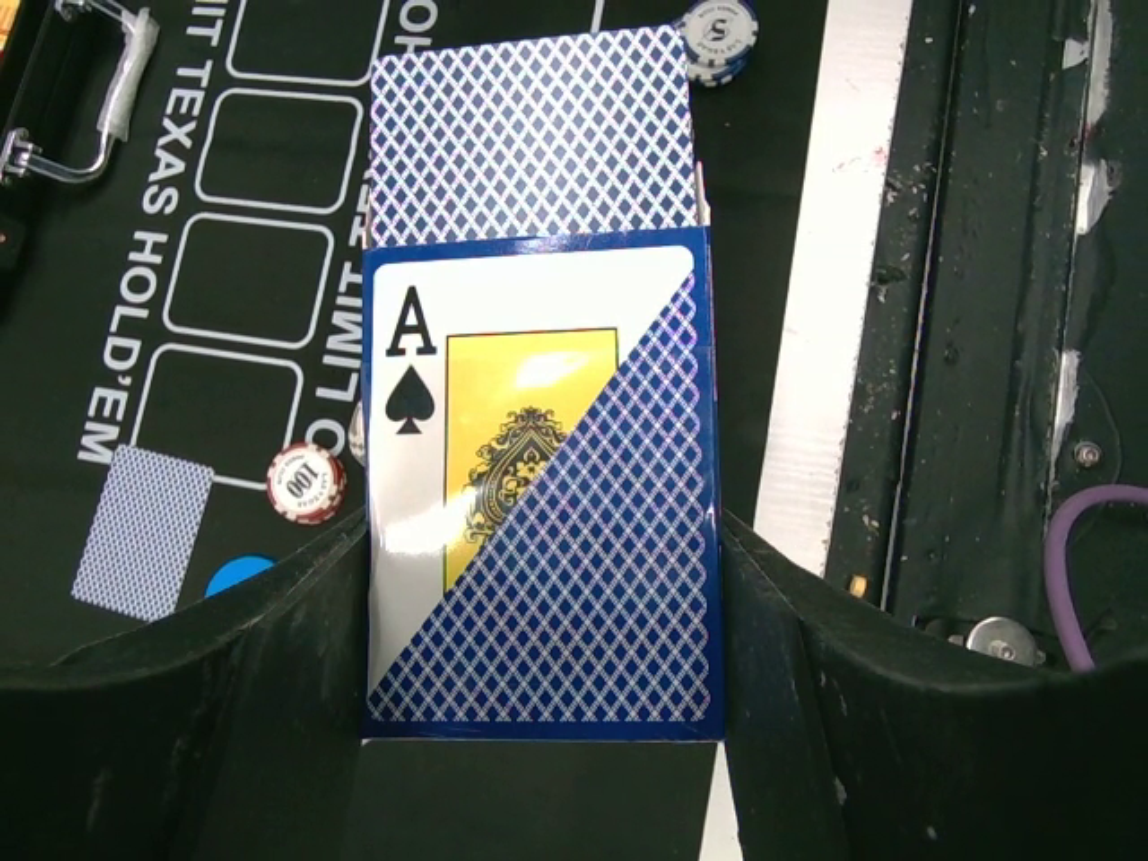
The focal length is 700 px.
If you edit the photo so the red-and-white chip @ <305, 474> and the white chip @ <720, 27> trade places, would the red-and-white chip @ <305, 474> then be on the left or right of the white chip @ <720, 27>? right
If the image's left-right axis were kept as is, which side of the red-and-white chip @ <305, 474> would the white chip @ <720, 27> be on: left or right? right
